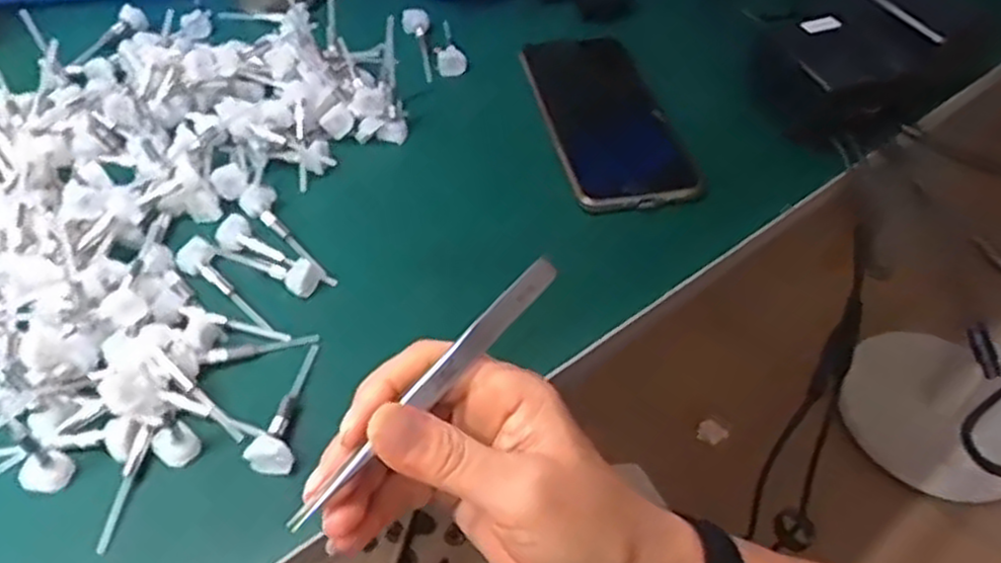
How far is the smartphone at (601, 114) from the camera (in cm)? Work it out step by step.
Edge pixels: (573, 39), (644, 208)
Physical size parallel to the image plane ≈ 11.8 cm
Size in the image = √((644 - 573)² + (208 - 39)²) = 183 px
Focal length ≈ 790 px
Distance = focal length · physical size / size in the image = 790 · 11.8 / 183 = 50.9 cm
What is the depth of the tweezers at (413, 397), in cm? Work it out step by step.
Edge pixels: (551, 262), (290, 533)
Physical size parallel to the image plane ≈ 13.7 cm
Size in the image = √((551 - 290)² + (533 - 262)²) = 376 px
Distance = focal length · physical size / size in the image = 790 · 13.7 / 376 = 28.8 cm
